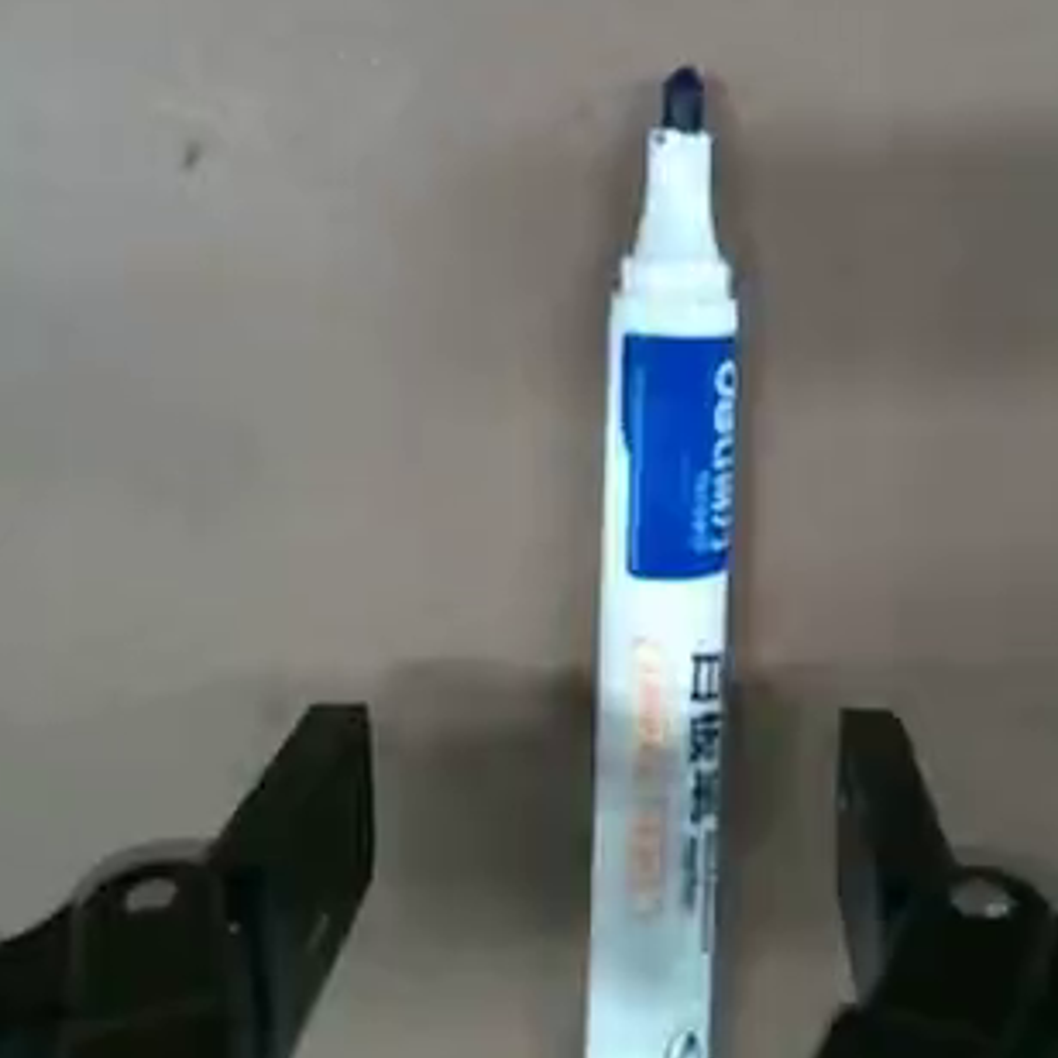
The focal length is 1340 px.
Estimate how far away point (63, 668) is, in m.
0.169
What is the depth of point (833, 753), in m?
0.168
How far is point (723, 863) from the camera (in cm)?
16.8
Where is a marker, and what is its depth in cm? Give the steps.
Position in the image: (668, 592)
Endpoints: (600, 603), (731, 608)
Size in pixels = sqrt((731 - 600)^2 + (608 - 603)^2) = 131 px
True size ≈ 1.5 cm
Distance from the camera = focal length * true size / size in pixels = 1340 * 1.5 / 131 = 15.3 cm
